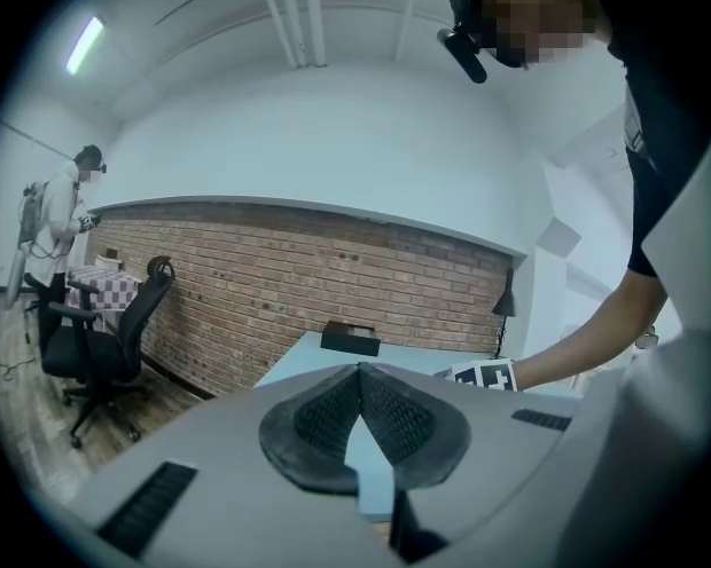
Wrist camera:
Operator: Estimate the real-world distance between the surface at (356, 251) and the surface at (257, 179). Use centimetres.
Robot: approx. 69.8 centimeters
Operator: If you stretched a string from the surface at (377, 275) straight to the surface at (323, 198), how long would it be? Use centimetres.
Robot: approx. 49.2 centimeters
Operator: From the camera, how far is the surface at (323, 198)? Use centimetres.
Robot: approx. 80.6 centimeters
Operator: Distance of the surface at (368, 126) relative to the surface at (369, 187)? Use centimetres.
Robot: approx. 44.7 centimeters
